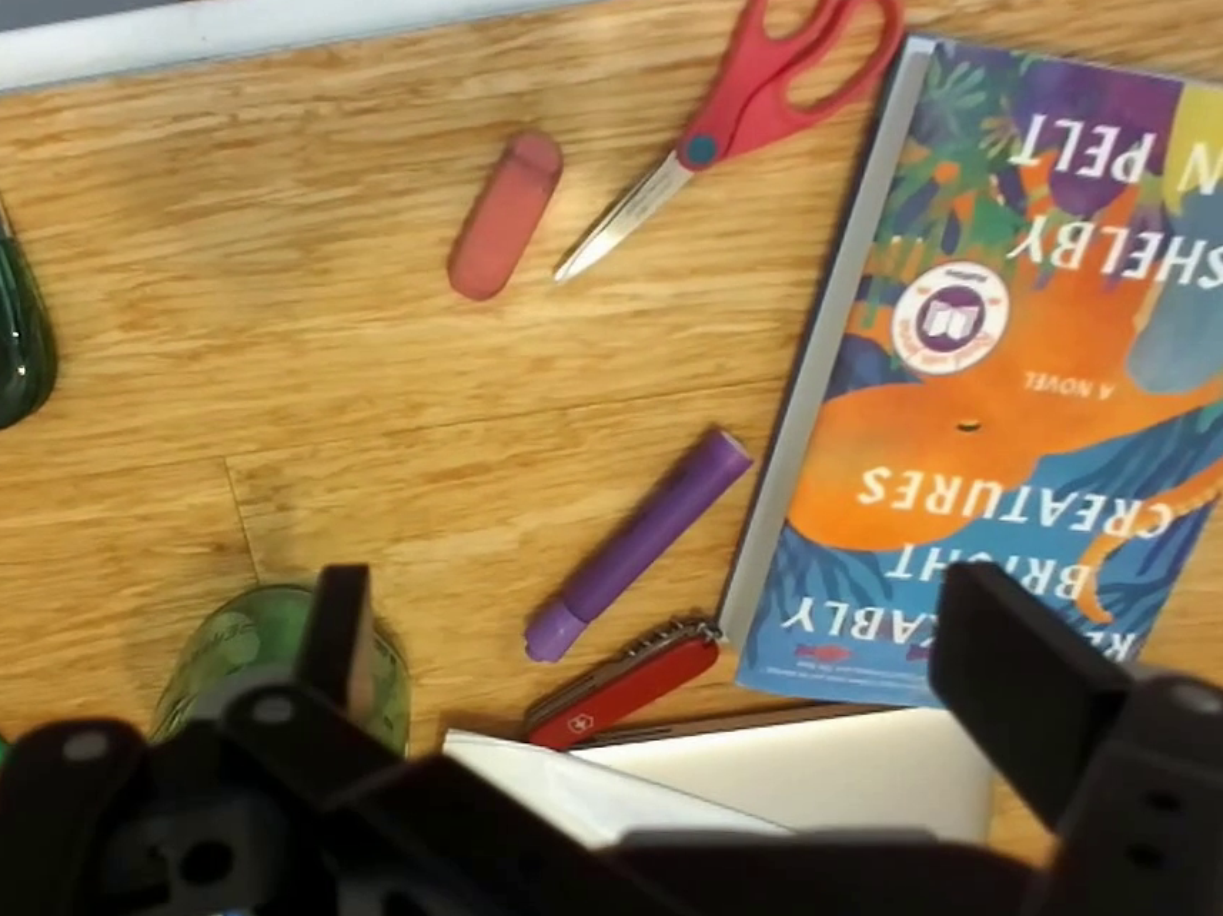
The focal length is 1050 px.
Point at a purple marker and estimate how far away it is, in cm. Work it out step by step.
Position in the image: (712, 464)
Endpoints: (527, 653), (736, 442)
Apparent size = sqrt((736 - 527)^2 + (653 - 442)^2) = 297 px
Physical size ≈ 11.8 cm
Depth = focal length * physical size / apparent size = 1050 * 11.8 / 297 = 41.7 cm
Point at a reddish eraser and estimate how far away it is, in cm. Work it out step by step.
Position in the image: (523, 183)
Endpoints: (465, 296), (546, 134)
Apparent size = sqrt((546 - 465)^2 + (296 - 134)^2) = 181 px
Physical size ≈ 6.1 cm
Depth = focal length * physical size / apparent size = 1050 * 6.1 / 181 = 35.4 cm
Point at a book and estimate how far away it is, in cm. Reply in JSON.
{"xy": [1099, 233], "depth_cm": 34.0}
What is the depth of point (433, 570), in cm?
42.4
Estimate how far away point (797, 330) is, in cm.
38.3
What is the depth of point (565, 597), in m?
0.418
